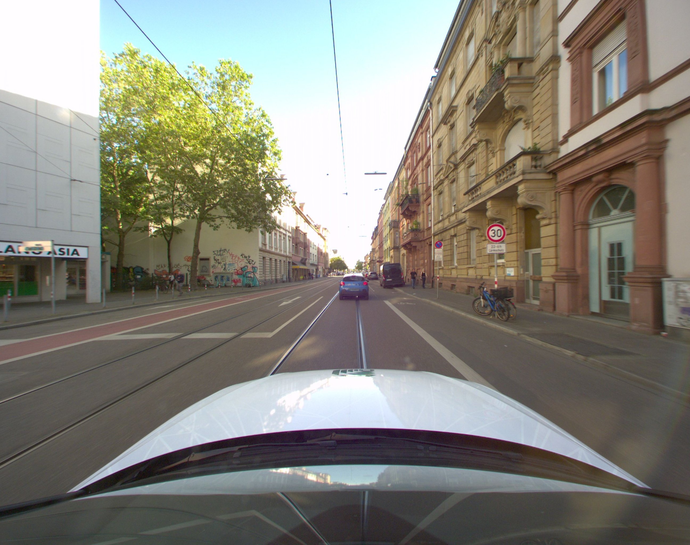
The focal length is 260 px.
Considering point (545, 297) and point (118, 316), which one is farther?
point (118, 316)

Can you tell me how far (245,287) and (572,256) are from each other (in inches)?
1100

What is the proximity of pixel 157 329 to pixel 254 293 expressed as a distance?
46.5ft

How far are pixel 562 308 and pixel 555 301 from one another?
442mm

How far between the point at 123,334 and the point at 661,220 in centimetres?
1347

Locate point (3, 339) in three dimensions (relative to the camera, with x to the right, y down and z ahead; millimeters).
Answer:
(-9377, 1845, 6992)

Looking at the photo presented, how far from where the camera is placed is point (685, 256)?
5363mm

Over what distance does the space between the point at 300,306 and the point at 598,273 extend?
10.7 m

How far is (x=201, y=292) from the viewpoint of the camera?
22707 millimetres

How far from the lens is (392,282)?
2603 cm

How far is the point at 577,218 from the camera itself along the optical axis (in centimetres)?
788

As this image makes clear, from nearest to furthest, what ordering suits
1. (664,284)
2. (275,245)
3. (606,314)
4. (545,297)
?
(664,284) < (606,314) < (545,297) < (275,245)

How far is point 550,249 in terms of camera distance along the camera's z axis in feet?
28.9

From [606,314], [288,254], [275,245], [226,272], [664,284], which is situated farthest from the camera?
[288,254]

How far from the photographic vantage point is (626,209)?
20.9 feet

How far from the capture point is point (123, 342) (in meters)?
6.05

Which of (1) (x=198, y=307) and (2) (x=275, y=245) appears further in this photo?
(2) (x=275, y=245)

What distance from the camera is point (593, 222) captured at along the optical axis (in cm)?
759

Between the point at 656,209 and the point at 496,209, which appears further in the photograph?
the point at 496,209

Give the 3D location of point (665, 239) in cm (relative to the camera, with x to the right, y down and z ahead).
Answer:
(696, -69, 569)

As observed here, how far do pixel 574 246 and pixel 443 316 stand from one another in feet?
14.7

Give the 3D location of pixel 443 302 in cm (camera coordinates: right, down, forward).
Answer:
(446, 149, 1226)

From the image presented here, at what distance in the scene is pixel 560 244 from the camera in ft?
26.8
